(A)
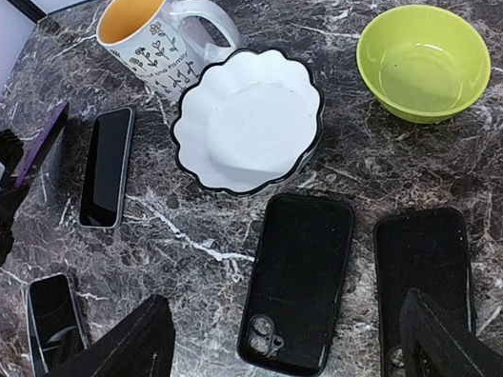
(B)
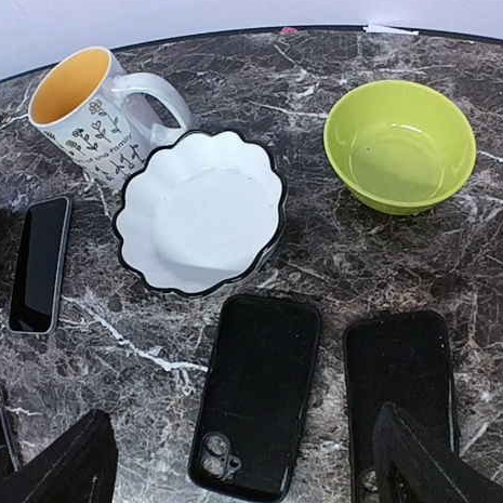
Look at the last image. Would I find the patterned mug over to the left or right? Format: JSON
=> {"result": "left"}
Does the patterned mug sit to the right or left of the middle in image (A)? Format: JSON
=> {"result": "left"}
